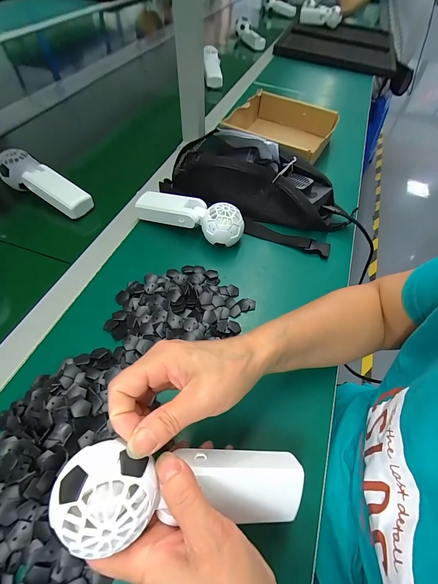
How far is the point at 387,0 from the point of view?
1.62 metres

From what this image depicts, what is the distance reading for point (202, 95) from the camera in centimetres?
55.4

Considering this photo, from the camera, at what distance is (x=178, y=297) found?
365 mm

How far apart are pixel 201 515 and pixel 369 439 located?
0.17 metres

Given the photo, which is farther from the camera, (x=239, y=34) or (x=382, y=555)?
(x=239, y=34)

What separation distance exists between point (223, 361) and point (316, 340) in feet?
0.34

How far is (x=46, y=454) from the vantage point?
251 mm

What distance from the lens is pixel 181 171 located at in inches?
19.01

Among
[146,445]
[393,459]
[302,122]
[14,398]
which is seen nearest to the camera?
[146,445]

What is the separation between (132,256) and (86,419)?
0.24m

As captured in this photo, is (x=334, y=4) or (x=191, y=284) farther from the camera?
(x=334, y=4)

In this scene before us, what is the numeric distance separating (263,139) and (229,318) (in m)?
0.29

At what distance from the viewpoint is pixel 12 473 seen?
9.66 inches

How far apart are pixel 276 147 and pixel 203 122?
0.25m

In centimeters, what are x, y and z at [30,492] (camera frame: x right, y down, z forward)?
(-16.3, 17.4, 23.6)

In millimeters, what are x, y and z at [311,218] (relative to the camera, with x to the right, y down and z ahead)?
(150, -116, 443)

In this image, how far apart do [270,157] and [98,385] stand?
0.42 meters

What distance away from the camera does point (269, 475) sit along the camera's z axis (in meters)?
0.20

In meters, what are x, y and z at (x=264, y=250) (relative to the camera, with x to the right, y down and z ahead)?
(0.074, -0.065, 0.440)

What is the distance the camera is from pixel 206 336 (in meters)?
0.35

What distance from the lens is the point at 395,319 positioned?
274 mm

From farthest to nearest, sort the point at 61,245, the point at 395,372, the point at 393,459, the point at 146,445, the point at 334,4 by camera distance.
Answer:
the point at 334,4 → the point at 61,245 → the point at 395,372 → the point at 393,459 → the point at 146,445
